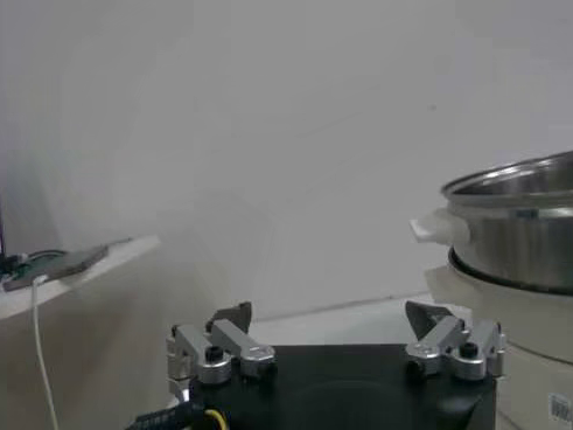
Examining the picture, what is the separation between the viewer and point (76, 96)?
77.0 centimetres

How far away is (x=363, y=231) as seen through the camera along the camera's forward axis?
0.705 metres

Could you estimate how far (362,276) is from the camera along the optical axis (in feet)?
2.351

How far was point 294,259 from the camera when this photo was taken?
73.6 centimetres

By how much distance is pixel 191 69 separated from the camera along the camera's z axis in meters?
0.721

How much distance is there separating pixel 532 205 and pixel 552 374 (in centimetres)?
13.1

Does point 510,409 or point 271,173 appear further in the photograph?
point 271,173

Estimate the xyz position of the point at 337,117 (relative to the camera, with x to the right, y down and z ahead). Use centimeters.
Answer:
(9.2, -17.3, 68.5)

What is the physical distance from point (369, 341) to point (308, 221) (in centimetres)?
25.0

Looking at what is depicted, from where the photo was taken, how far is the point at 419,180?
674 mm

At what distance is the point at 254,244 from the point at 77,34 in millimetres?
520

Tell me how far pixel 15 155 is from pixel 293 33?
61.6cm

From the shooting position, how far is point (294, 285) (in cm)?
74.3

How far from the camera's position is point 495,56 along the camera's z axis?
61.6 centimetres

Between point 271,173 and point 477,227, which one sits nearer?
point 477,227

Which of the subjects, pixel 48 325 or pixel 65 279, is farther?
pixel 48 325

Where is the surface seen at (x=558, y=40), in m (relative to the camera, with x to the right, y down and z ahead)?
(0.432, -0.277, 0.589)
